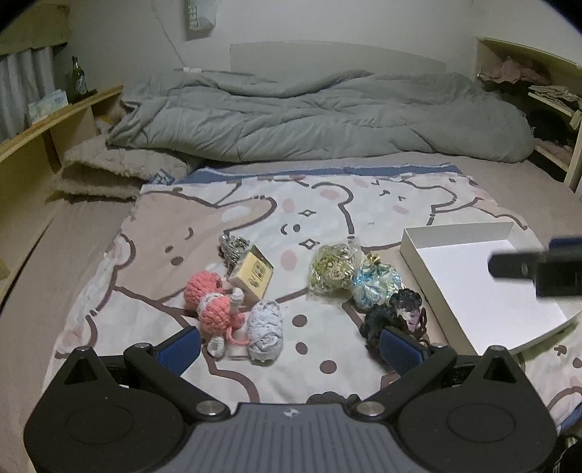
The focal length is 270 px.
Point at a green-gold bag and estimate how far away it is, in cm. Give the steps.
Location: (332, 267)
Endpoints: (309, 272), (361, 259)
Span in pixels = √((361 − 309)² + (272 − 259)²) = 54 px
Real span ≈ 8.2 cm
Depth = focal length × real span ÷ span in pixels = 270 × 8.2 ÷ 54 = 41.0 cm
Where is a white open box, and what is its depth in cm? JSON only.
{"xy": [484, 287], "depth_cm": 39.0}
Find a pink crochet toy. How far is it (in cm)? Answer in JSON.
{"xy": [215, 302], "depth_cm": 32.9}
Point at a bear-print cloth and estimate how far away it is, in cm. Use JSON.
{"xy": [327, 215], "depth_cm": 55.7}
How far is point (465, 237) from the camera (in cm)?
46.9
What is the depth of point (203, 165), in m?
0.825
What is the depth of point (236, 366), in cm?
32.5
